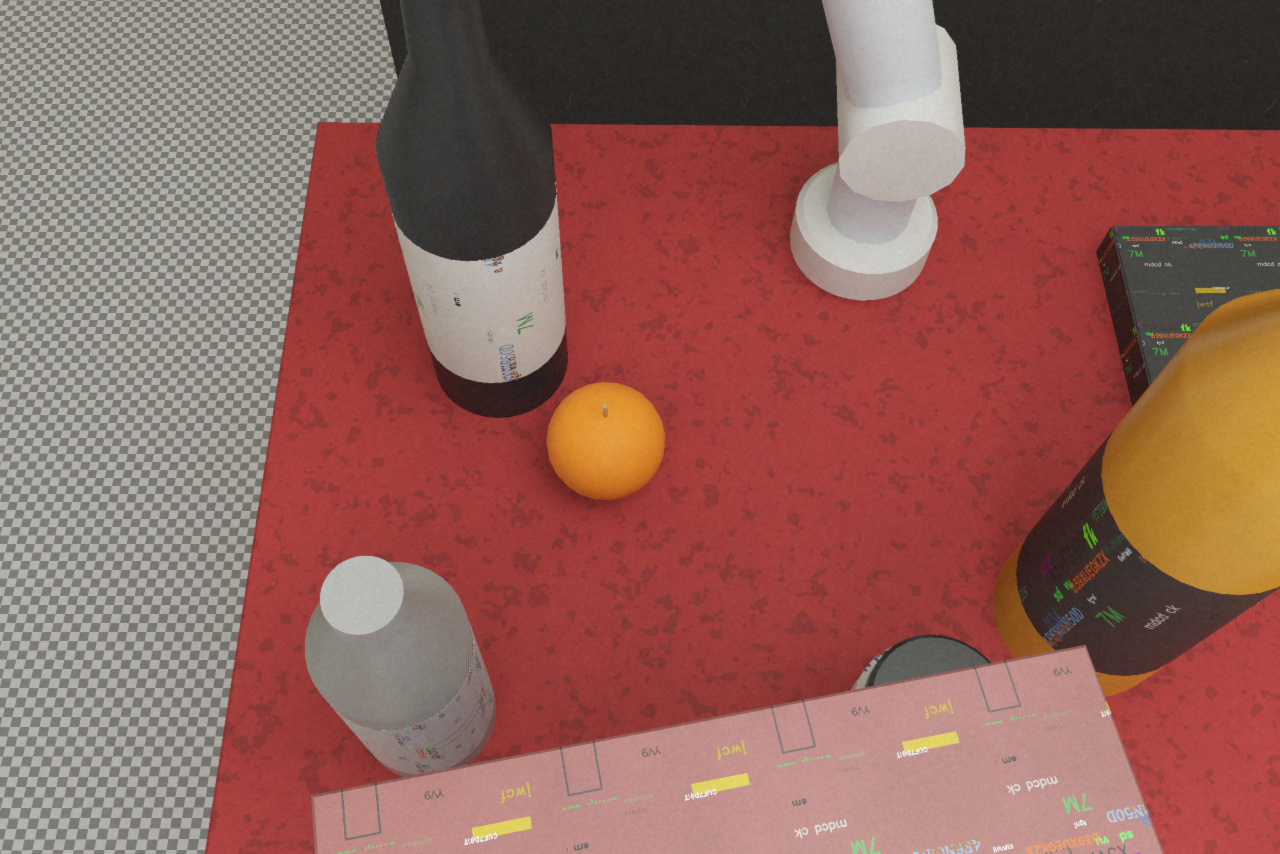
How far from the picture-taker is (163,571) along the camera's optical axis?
137.0cm

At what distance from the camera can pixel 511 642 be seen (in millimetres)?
602

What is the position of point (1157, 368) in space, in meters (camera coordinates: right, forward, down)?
(0.284, 0.653, -0.032)

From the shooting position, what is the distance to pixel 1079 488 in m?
0.506

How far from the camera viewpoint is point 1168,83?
3.579 ft

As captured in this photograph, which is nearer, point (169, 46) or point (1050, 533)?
point (1050, 533)

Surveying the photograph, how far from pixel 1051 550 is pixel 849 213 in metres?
0.226

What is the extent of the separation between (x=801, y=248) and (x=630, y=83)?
460mm

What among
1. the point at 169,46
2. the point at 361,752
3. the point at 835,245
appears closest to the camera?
the point at 361,752

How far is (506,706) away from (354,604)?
17.9 centimetres

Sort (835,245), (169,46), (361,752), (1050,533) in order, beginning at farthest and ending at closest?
(169,46) > (835,245) > (361,752) > (1050,533)

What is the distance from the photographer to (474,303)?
557 mm

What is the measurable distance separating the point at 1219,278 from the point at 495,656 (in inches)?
18.09

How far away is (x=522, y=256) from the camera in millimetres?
538

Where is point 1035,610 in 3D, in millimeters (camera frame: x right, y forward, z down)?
(187, 561, 87)

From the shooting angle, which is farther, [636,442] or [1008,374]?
[1008,374]

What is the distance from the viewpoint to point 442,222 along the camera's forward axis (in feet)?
1.652

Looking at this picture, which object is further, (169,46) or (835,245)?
(169,46)

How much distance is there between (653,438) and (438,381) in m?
0.141

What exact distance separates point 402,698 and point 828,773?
0.220m

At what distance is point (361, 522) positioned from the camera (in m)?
0.631

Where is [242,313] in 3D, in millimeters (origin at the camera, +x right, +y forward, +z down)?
(-512, 1531, -146)

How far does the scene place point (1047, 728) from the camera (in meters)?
0.294
